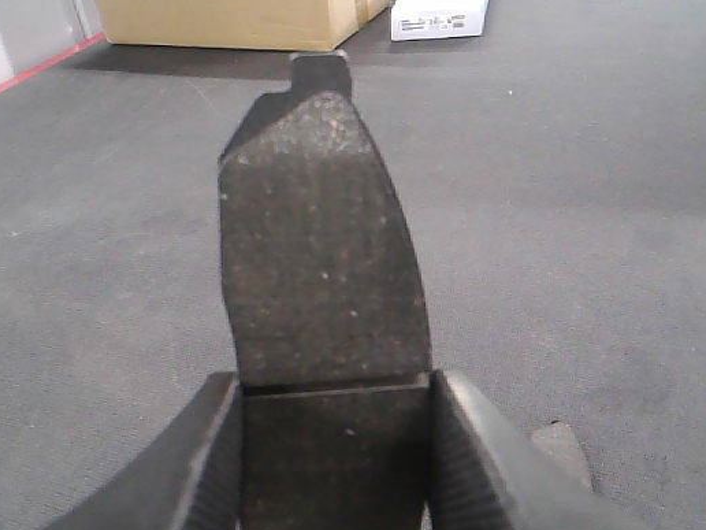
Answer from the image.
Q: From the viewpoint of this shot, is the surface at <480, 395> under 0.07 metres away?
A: No
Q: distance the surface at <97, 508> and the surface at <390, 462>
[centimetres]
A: It comes to 5.4 centimetres.
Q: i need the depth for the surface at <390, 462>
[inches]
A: The depth is 4.7 inches.
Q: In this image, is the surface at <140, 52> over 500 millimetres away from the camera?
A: Yes
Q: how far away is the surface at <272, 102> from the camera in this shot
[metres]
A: Approximately 0.115 metres.
